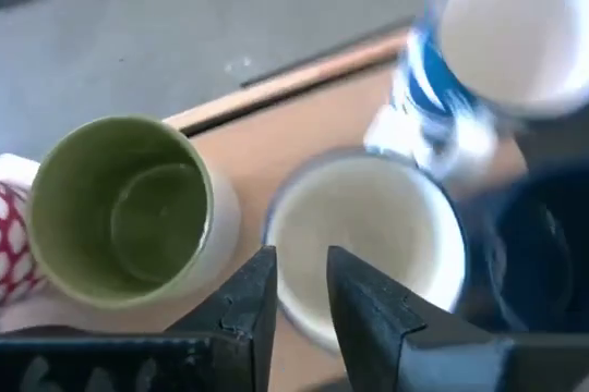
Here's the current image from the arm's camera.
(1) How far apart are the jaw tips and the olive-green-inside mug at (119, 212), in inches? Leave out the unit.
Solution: 7.1
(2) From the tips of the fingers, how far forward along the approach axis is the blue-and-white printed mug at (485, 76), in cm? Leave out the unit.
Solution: 7.1
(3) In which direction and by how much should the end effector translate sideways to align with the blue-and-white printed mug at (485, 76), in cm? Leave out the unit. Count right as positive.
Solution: +8.7
